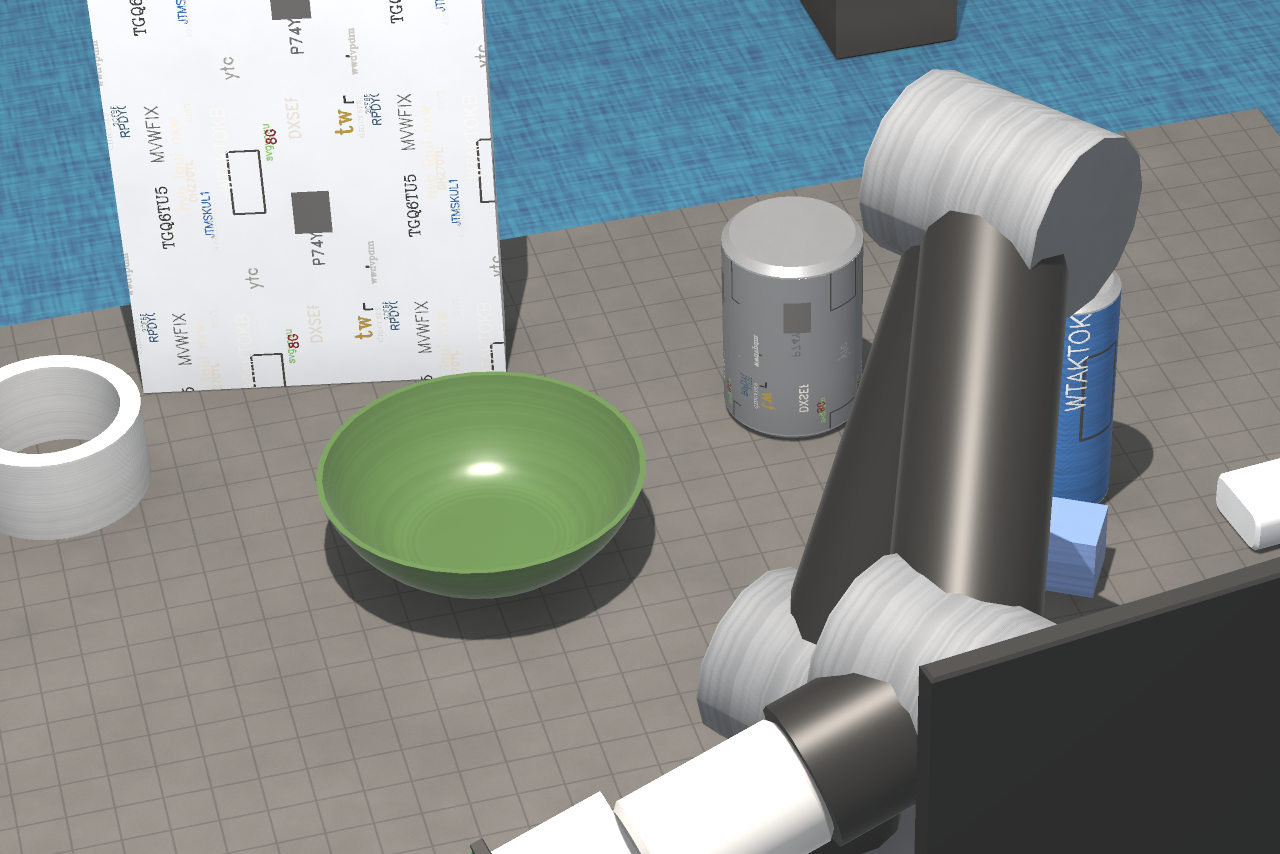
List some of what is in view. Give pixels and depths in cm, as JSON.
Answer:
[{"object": "cube", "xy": [1076, 546], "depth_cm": 171.5}, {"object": "bowl", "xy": [481, 482], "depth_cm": 181.2}]

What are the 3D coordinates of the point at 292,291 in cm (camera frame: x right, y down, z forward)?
(-18.6, -7.3, 185.7)

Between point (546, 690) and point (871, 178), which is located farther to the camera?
point (546, 690)

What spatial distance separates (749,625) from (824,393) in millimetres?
341

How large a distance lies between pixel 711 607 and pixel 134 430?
31.6 centimetres

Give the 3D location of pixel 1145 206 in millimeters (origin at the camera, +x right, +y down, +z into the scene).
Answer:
(293, -128, 2011)

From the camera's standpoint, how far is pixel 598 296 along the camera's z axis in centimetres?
195.5

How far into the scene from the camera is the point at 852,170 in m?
3.301

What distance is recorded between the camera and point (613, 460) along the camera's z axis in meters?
1.782

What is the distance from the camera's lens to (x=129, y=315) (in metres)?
1.954

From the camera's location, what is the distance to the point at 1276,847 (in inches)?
41.52

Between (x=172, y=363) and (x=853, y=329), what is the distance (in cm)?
37.1

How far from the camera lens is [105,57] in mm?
1765

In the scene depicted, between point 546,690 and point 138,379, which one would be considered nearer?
point 546,690

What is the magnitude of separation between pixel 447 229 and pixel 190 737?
12.82 inches

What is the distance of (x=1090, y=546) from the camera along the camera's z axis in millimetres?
1713

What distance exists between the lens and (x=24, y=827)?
5.321 ft

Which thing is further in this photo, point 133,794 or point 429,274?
point 429,274
